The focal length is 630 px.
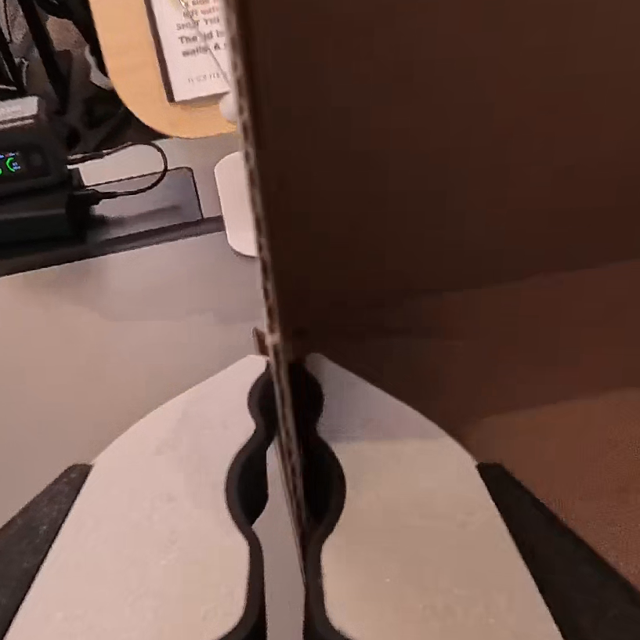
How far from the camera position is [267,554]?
312mm

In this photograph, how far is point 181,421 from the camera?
0.10 metres

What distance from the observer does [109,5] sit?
388mm

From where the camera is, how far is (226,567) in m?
0.07

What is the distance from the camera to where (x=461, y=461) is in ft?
0.31

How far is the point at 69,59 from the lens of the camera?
267.3cm

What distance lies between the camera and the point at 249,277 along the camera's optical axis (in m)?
0.48

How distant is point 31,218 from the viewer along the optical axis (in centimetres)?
52.6

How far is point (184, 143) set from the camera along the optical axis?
653 millimetres

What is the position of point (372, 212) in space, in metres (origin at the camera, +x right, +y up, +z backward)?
(0.015, 0.029, -0.193)
